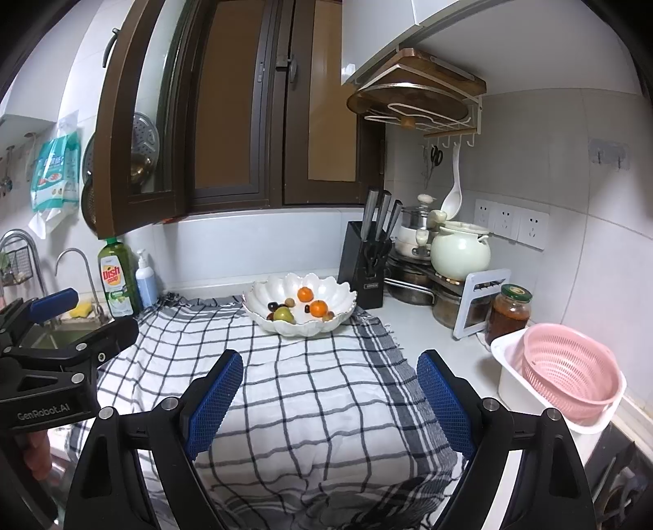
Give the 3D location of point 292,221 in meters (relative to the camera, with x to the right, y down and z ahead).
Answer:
(-0.115, -0.176, 0.738)

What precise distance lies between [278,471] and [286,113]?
0.883 meters

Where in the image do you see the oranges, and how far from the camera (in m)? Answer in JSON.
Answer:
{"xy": [304, 294], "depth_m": 0.701}

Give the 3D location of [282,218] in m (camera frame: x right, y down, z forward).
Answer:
(-0.142, -0.185, 0.724)

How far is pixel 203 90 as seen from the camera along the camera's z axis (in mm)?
611

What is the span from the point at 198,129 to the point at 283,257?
1.808ft

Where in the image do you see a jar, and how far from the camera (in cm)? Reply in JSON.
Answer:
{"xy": [508, 312], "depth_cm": 45.5}

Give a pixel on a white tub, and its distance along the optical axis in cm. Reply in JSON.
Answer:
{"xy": [510, 379], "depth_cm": 31.9}

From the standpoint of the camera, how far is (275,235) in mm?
737

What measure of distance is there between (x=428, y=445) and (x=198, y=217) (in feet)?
2.549

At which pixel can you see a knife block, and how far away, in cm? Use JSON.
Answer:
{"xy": [363, 265], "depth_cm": 65.4}

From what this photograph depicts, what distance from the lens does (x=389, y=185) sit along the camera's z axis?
0.820 meters

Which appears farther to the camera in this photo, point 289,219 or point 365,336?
point 289,219

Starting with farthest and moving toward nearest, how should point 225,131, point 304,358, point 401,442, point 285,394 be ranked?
point 225,131 → point 304,358 → point 285,394 → point 401,442

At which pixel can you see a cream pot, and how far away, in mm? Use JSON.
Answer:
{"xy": [459, 251], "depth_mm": 515}

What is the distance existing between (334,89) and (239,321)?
0.811 meters

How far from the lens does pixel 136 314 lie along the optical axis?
57.5 cm

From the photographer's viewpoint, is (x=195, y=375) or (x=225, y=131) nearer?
(x=195, y=375)

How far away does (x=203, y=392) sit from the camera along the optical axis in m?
0.080

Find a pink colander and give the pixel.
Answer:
[567,377]

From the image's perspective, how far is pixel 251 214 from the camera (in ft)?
2.273

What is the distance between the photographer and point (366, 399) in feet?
1.274

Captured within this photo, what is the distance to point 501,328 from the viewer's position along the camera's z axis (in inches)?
18.63
